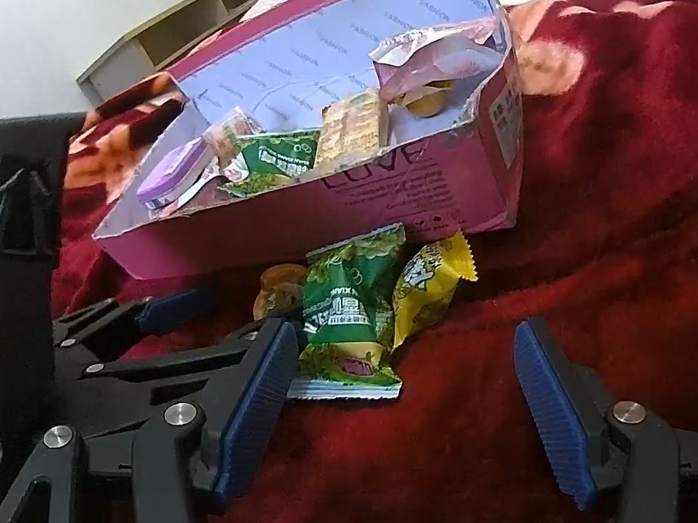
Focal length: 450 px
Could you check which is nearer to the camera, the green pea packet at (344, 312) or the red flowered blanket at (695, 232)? The red flowered blanket, by the look of it.
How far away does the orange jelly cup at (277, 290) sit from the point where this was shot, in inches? 7.8 inches.
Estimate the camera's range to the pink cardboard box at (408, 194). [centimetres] Depth: 17.1 centimetres.
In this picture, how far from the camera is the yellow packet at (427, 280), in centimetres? About 16.2 centimetres.
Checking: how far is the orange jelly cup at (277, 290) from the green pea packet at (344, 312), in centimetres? Close to 5.2 centimetres.
